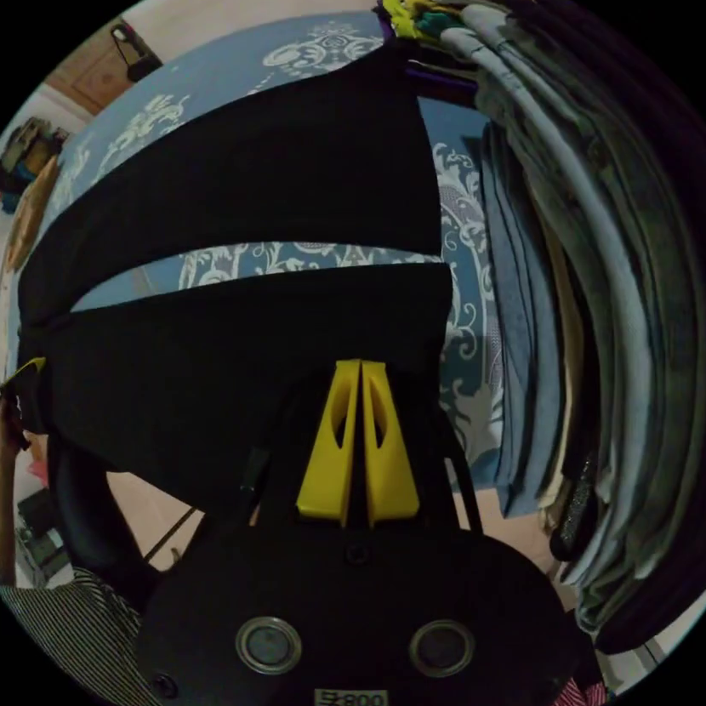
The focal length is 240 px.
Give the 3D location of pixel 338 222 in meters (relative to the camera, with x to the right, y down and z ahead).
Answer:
(-0.013, -0.121, 0.203)

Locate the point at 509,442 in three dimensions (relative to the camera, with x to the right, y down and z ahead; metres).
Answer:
(0.144, 0.080, 0.181)

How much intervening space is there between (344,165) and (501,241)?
0.17 meters

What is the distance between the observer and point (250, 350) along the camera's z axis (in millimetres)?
204

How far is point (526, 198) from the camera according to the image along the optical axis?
136 millimetres

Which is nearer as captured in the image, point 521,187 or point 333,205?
point 521,187

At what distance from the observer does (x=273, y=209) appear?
20.4 centimetres

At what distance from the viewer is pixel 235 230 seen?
20.9 centimetres

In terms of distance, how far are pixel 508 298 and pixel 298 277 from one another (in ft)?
0.60

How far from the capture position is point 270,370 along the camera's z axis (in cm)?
20.3

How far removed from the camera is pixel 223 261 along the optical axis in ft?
0.70

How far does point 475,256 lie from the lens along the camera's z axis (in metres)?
0.20

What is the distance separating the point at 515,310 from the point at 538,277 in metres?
0.04

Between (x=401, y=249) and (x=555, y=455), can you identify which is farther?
(x=401, y=249)

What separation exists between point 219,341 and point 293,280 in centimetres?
9.1

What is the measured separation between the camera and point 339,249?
0.680 feet

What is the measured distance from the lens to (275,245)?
0.692 feet

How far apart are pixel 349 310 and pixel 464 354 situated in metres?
0.11

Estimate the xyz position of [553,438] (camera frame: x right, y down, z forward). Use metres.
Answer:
(0.149, 0.061, 0.131)

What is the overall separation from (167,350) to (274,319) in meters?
0.13

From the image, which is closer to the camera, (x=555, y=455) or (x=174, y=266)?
(x=555, y=455)
